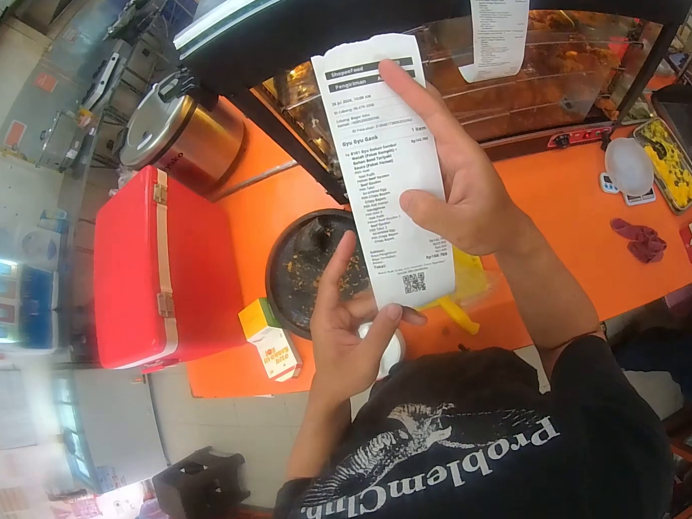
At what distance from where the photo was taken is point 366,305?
315 millimetres

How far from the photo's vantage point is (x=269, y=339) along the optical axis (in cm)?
84.1

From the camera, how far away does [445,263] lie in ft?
0.898

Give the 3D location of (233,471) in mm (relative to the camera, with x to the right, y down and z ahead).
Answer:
(-759, 1376, 1578)

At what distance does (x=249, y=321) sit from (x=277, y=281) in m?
0.140

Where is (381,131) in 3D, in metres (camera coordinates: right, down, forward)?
(0.027, -0.099, 0.223)

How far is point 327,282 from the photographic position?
294 mm

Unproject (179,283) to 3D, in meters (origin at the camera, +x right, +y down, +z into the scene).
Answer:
(-0.400, 0.051, 0.666)

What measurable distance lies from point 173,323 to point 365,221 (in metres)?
0.548

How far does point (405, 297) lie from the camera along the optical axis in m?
0.294

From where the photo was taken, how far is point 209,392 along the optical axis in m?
0.912

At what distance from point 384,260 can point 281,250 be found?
640 mm

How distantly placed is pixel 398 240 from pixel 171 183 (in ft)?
2.732

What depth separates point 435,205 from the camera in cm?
21.2

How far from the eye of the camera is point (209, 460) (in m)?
1.594

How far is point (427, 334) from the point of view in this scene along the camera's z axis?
73.9 cm
